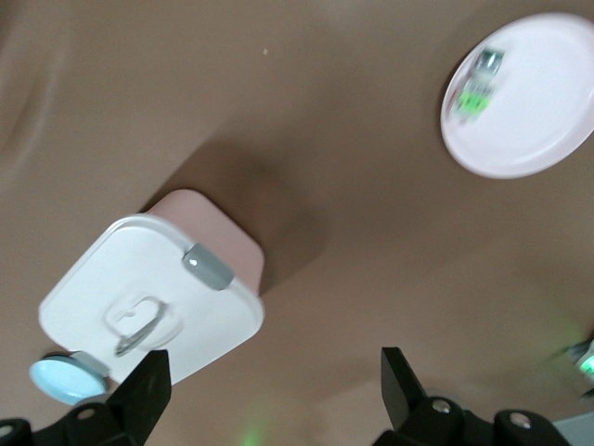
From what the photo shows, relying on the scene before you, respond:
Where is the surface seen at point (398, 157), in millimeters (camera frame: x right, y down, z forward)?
(139, -93, 500)

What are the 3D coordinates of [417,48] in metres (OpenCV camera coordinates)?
(0.142, -0.210, 0.427)

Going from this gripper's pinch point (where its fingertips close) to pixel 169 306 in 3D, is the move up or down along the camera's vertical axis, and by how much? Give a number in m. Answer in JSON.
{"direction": "down", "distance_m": 0.053}

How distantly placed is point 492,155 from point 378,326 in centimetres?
36.2

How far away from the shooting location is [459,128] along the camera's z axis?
0.463m

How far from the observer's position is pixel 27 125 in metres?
0.549

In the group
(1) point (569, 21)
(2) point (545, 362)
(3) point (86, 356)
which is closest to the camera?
(1) point (569, 21)

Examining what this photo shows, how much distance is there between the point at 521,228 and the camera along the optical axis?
53.1 centimetres

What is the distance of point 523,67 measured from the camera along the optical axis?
42.0cm

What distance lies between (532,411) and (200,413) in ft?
2.526

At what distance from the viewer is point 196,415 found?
36.54 inches

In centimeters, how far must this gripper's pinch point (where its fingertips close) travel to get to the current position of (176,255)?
31.1

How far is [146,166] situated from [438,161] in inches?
17.24

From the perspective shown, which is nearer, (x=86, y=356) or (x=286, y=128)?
(x=286, y=128)

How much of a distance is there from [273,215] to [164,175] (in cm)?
18.2

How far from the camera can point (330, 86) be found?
1.522ft

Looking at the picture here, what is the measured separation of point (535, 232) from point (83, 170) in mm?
711

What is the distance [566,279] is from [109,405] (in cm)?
66.6

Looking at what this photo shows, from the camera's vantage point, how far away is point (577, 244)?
53.3 cm

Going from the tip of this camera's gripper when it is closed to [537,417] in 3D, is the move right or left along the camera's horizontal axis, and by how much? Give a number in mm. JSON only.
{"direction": "right", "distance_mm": 75}

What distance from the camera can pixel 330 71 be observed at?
0.454 metres

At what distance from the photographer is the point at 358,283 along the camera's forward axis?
0.627m

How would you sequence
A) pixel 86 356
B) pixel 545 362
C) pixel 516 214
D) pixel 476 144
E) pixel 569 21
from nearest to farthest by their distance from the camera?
pixel 569 21, pixel 476 144, pixel 516 214, pixel 86 356, pixel 545 362

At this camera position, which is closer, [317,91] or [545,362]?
[317,91]

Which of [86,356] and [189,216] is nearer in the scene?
[189,216]

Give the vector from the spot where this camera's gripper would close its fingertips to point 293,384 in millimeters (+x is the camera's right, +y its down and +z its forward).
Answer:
(-1, 298, 637)

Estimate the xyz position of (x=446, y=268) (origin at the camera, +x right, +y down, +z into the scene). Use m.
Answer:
(0.242, 0.073, 0.586)
